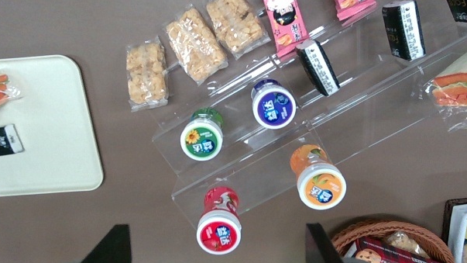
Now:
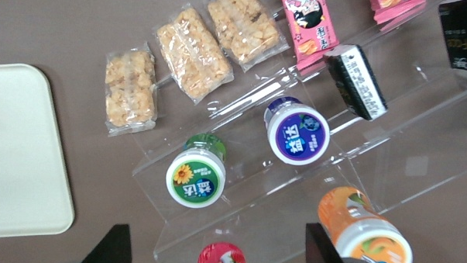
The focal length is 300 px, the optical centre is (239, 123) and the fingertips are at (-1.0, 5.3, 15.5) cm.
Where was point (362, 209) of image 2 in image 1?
[318, 158]
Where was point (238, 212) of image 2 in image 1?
[233, 164]
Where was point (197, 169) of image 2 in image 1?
[202, 133]
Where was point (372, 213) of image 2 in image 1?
[325, 161]
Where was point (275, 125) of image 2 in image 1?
[257, 100]
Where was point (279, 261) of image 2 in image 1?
[263, 200]
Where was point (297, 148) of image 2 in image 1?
[273, 117]
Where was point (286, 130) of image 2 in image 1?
[264, 104]
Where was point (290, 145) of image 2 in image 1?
[267, 115]
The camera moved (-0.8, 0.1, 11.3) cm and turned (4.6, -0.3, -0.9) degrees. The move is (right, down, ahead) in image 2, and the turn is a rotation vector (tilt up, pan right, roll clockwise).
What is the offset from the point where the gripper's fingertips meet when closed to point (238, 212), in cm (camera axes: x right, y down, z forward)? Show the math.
In image 1: (233, 164)
Lens distortion: small
With the camera's turn undone = (233, 164) rotated by (-4.6, 0.3, 0.9) degrees = (234, 189)
Parallax in y = 189 - 212 = -23 px
Pixels from centre = 189 - 123 = 66 px
Depth = (focal length * move down - pixels from centre * move ahead) / parallax = (300 * 0.1 - 66 * 11.3) / (-23) = (30 - 745.8) / (-23) = -715.8 / (-23) = 31.1 cm
Right of the camera = (x - centre x) * depth / focal length = (238 - 239) * 31.1 / 300 = -0.1 cm
Down from the camera = (y - centre y) * depth / focal length = (212 - 123) * 31.1 / 300 = 9.2 cm
Offset = (right, down, depth) - fingertips = (-0.1, 9.2, 31.1) - (-1.0, 5.3, 15.5) = (0.9, 3.9, 15.6) cm
Would the fingertips close on that exact spot? no
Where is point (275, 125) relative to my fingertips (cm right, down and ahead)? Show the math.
In image 1: (257, 100)
Lens distortion: small, but the parallax is too slight for a reliable depth
Depth by eye ≈ 26.8 cm
Right of the camera = (x - centre x) * depth / focal length = (275 - 239) * 26.8 / 300 = 3.2 cm
Down from the camera = (y - centre y) * depth / focal length = (125 - 123) * 26.8 / 300 = 0.2 cm
Offset = (right, down, depth) - fingertips = (3.2, 0.2, 26.8) - (-1.0, 5.3, 15.5) = (4.2, -5.1, 11.3) cm
Would the fingertips close on that exact spot? no
